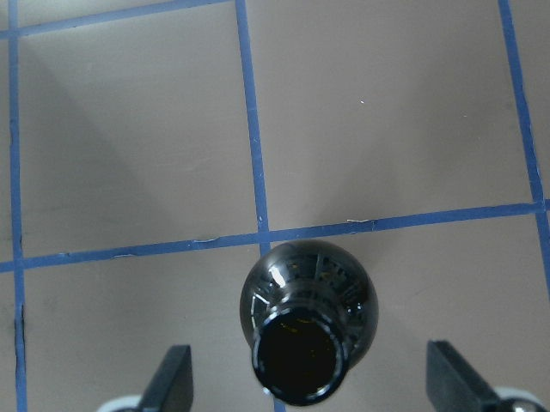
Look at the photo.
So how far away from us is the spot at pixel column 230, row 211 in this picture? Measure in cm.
Around 37.0 centimetres

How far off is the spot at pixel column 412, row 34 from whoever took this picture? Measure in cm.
Around 37.1 centimetres

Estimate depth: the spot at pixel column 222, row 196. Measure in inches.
Around 14.7 inches

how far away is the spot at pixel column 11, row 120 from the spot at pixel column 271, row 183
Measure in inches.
Around 10.9 inches

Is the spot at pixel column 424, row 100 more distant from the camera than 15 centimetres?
Yep

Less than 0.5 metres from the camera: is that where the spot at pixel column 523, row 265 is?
Yep

